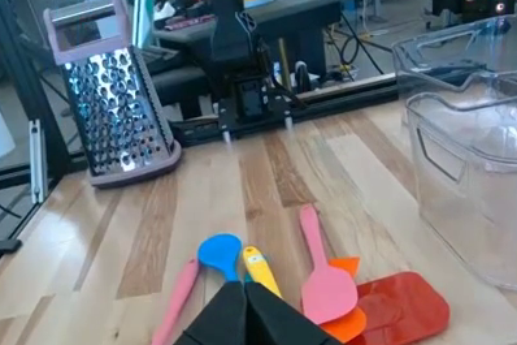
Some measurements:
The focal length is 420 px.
Which of the pink plastic spatula at column 329, row 289 or the handle at column 185, row 283 would come nearer the other if slid rightward in the camera's view? -> the handle
From the camera's view, the pink plastic spatula at column 329, row 289 is on which side of the handle at column 185, row 283: right or left? -> right
